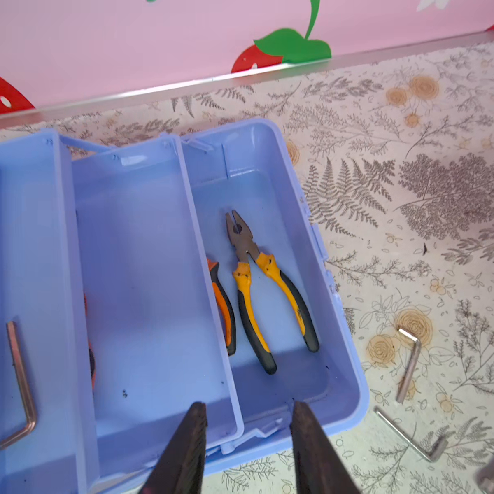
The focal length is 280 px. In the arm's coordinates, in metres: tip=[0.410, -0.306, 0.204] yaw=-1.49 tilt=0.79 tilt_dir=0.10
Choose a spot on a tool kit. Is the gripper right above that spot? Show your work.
Tool kit: at (19, 232)
Where the gripper would land: (251, 378)
Offset right in the image ≈ -0.172 m
Offset up in the image ≈ 0.102 m
Image right, in the arm's axes = (cos(yaw), sin(yaw)) = (cos(-1.49), sin(-1.49)) = (0.081, -0.997)
Image up, in the arm's axes = (-sin(yaw), cos(yaw)) = (0.997, 0.081)
Move = offset right * image right + offset up * image up = -0.172 * (0.081, -0.997) + 0.102 * (0.997, 0.081) = (0.088, 0.180) m
Target = tip + move = (0.410, -0.306) + (0.088, 0.180) = (0.498, -0.126) m
Length of the move = sqrt(0.088^2 + 0.180^2) = 0.200 m
Lined up (within 0.02 m)? 0.200 >= 0.02, so no
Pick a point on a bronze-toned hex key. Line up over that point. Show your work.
Bronze-toned hex key: at (27, 398)
Where the gripper would land: (251, 378)
Offset right in the image ≈ -0.140 m
Offset up in the image ≈ -0.004 m
Image right, in the arm's axes = (cos(yaw), sin(yaw)) = (cos(-1.49), sin(-1.49)) = (0.081, -0.997)
Image up, in the arm's axes = (-sin(yaw), cos(yaw)) = (0.997, 0.081)
Move = offset right * image right + offset up * image up = -0.140 * (0.081, -0.997) + (-0.004) * (0.997, 0.081) = (-0.015, 0.139) m
Target = tip + move = (0.410, -0.306) + (-0.015, 0.139) = (0.395, -0.167) m
Length of the move = sqrt((-0.015)^2 + 0.139^2) = 0.140 m
Already lined up (within 0.02 m)? 0.140 >= 0.02, so no
